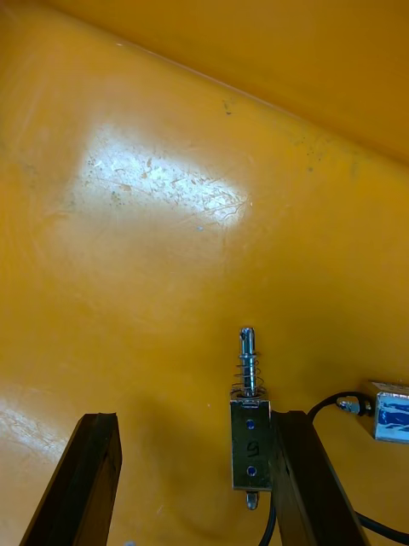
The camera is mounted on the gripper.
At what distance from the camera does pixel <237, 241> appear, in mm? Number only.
129
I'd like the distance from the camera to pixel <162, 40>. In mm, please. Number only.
124
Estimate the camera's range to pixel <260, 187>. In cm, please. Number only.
12.8
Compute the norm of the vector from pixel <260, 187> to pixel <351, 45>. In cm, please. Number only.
5.3
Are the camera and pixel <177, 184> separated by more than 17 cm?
no
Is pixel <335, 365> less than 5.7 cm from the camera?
no
